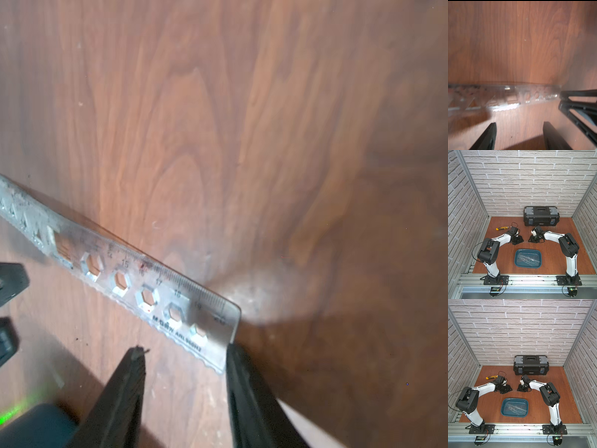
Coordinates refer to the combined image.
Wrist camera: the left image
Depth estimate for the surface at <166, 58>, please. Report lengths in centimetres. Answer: 8.5 centimetres
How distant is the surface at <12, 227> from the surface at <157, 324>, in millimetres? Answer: 132 millimetres
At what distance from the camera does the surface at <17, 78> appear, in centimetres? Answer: 12.3 centimetres
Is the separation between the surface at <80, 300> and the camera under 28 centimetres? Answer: yes
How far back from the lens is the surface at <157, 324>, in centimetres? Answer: 11.1 centimetres
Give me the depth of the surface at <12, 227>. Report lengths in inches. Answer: 6.2 inches
